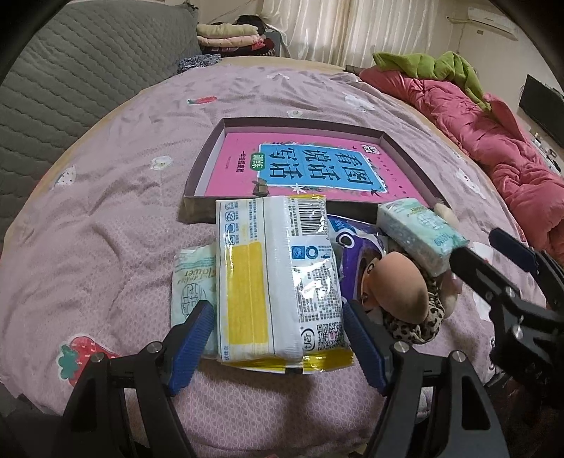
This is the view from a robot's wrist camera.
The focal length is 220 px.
Stretching a string straight from the camera to each, which of the pink book or the white pack seen at (278, 278) needs less string?
the white pack
With two side-by-side cameras at this spot, which would have the smaller pixel offset between views: the pink book or the green pack seen at (192, 278)?
the pink book
If someone pokes the left side of the green pack seen at (192, 278) from the camera's perspective, does it slide farther or closer with respect to the white pack seen at (278, 278)?
closer
